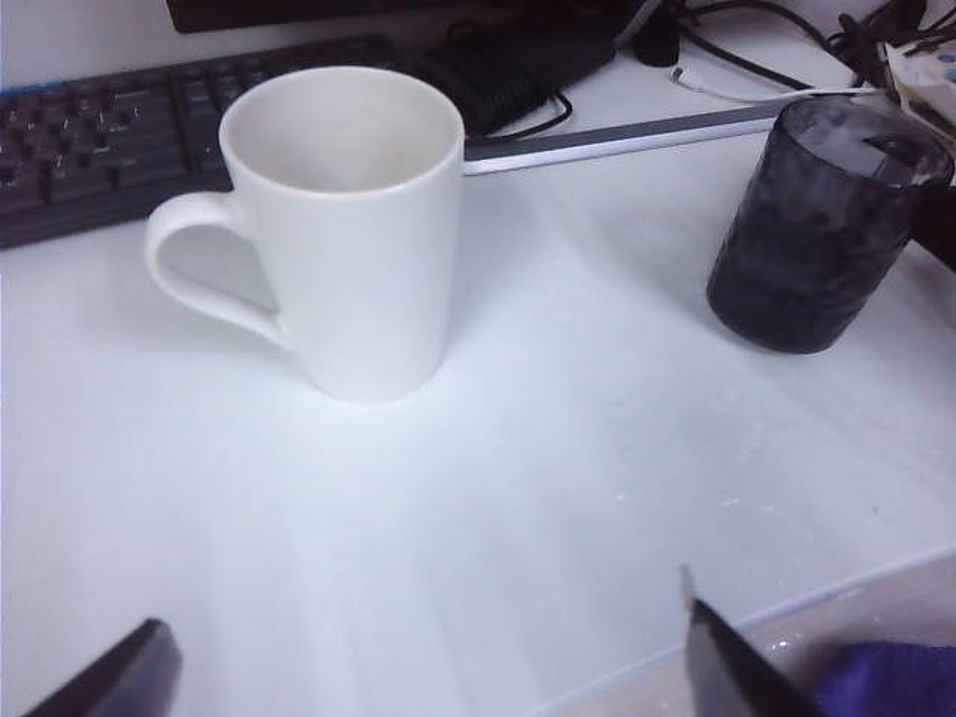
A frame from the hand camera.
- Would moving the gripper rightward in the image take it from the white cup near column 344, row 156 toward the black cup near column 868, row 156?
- yes
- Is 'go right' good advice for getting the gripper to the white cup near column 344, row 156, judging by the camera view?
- no
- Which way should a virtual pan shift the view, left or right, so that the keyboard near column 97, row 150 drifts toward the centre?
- left
